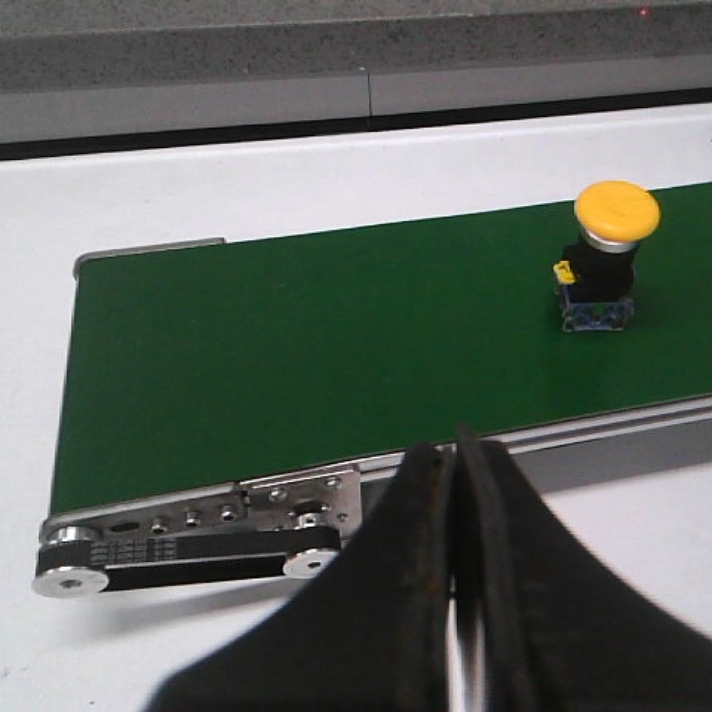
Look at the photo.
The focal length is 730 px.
Find the true width of the yellow button at pixel (616, 211). No need to be exact. About 4 centimeters.
I'd like the distance from the camera to the yellow button at pixel (616, 211). No need to be exact. About 33 centimeters.
